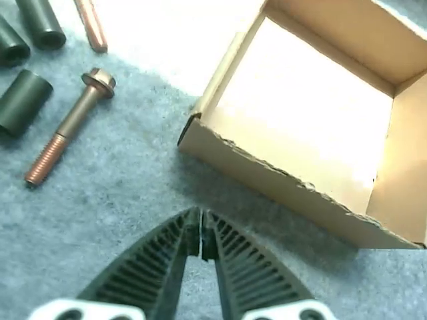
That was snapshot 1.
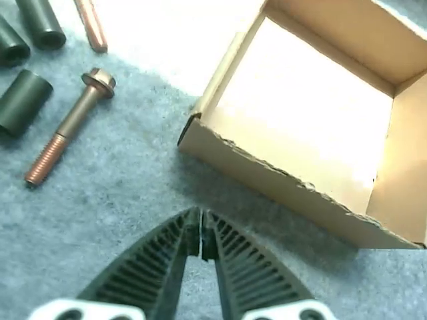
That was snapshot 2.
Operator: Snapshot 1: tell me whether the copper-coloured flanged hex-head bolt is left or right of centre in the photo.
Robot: left
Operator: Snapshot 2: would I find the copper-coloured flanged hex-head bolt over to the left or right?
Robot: left
